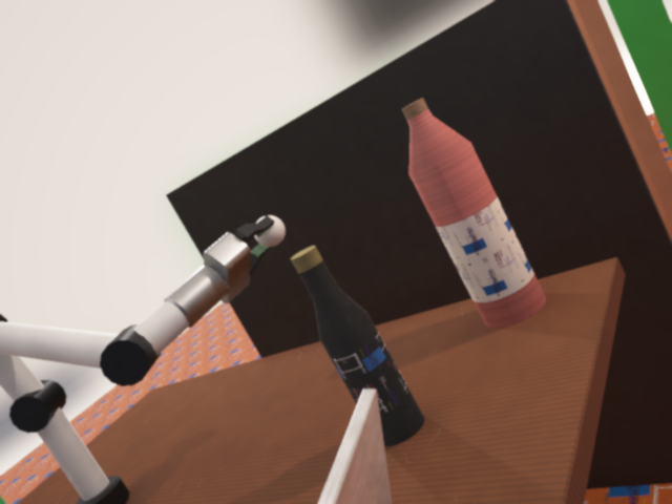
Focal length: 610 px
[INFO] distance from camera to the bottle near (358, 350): 64.3 centimeters
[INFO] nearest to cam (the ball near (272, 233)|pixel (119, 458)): the ball near (272, 233)
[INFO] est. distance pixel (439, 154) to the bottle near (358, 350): 27.0 centimeters
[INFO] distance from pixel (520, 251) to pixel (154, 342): 46.8 centimeters
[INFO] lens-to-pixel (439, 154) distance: 75.3 centimeters
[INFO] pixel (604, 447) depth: 137.2 centimeters
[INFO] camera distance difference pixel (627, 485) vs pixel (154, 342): 68.1 centimeters
